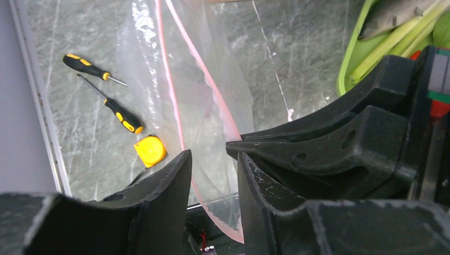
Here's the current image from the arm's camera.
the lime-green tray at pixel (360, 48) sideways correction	27 centimetres to the right
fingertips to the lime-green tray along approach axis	33 centimetres
